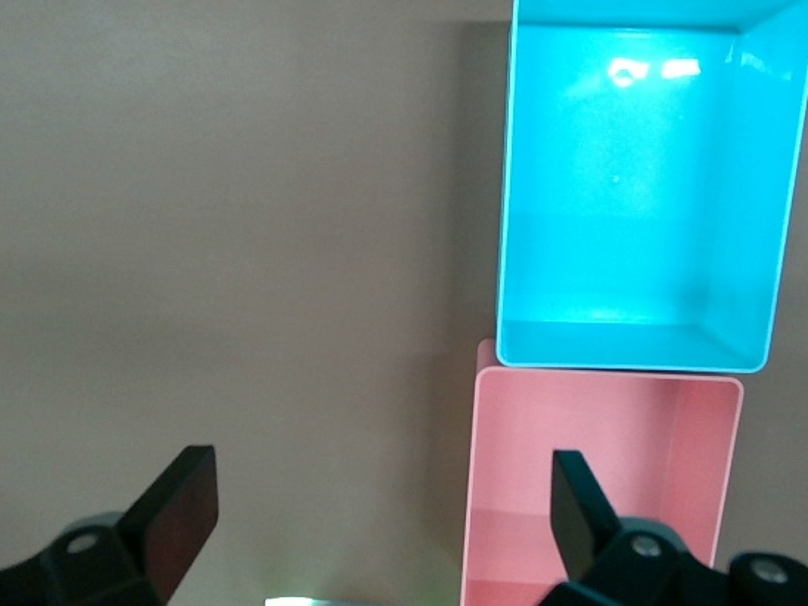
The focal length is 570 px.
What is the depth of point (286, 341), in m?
0.610
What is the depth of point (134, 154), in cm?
57.1
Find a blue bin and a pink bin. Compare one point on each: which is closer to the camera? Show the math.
Blue bin: at (656, 96), depth: about 54.7 cm
Pink bin: at (653, 435), depth: about 61.9 cm
Comparison: 54.7 < 61.9
Answer: blue bin
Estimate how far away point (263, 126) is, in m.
0.562
